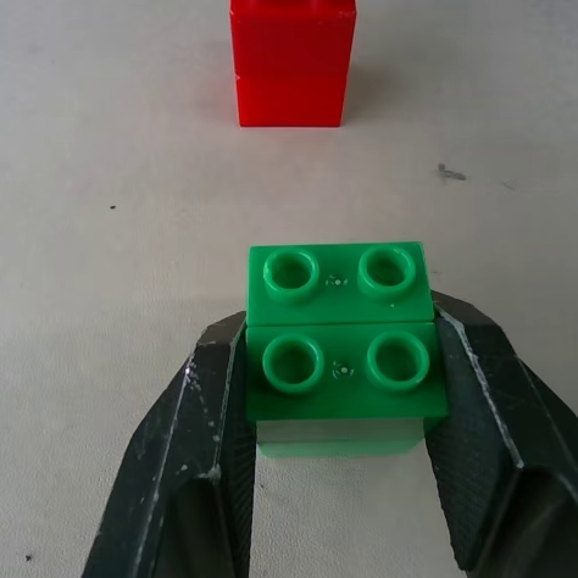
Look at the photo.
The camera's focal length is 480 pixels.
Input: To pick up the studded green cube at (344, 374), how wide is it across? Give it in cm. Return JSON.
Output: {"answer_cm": 3.2}
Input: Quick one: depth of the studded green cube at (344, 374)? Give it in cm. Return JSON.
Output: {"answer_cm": 8.0}
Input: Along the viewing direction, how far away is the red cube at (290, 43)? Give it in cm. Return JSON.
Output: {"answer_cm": 12.2}
